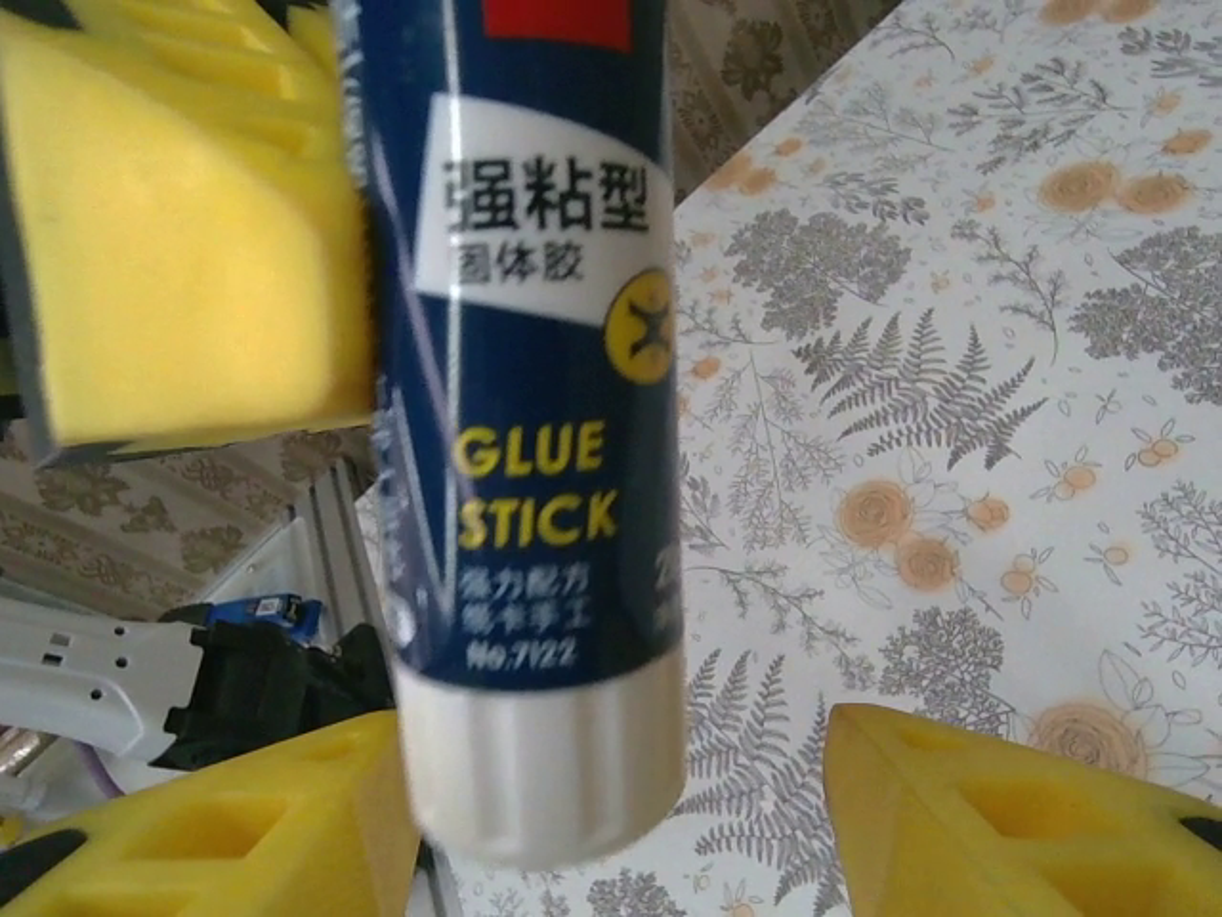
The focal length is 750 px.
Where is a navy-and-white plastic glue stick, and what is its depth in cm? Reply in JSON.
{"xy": [510, 132], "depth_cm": 4.6}
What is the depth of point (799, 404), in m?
0.474
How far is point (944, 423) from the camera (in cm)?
41.2
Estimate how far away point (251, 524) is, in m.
0.743
